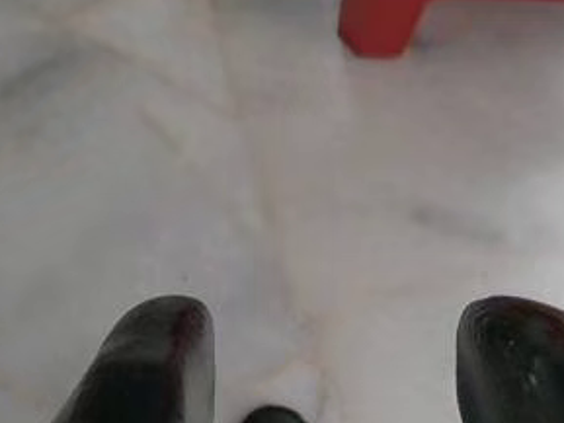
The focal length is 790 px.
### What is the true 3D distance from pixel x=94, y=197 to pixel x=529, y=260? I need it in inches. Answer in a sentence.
It comes to 15 inches.

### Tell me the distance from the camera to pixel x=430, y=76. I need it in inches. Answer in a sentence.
Pixel x=430, y=76 sits about 28 inches away.

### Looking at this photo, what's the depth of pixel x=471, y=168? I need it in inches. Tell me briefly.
Looks like 28 inches.

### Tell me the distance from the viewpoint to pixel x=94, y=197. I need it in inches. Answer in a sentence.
Its depth is about 28 inches.

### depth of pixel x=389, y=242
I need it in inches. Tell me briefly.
Somewhere near 27 inches.

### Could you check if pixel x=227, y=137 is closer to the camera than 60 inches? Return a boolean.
True

